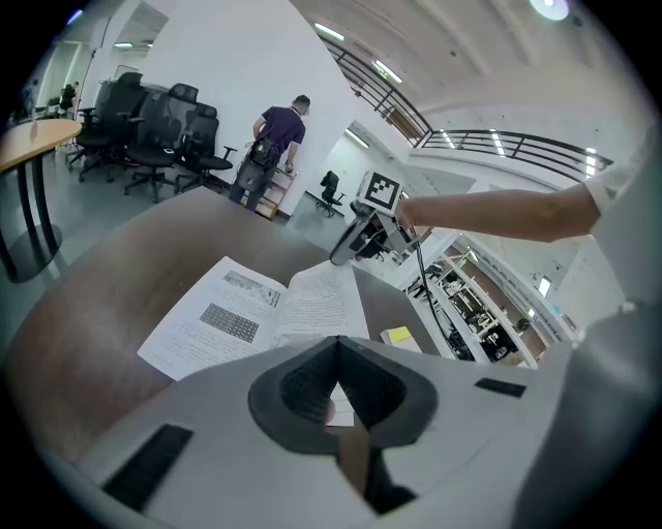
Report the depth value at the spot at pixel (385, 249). Its depth is about 30.8 centimeters.
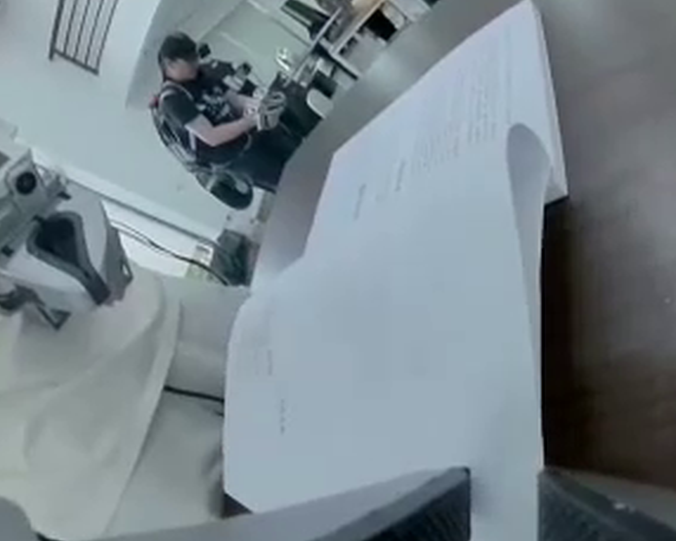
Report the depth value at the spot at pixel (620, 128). Its depth is about 11.6 centimeters.
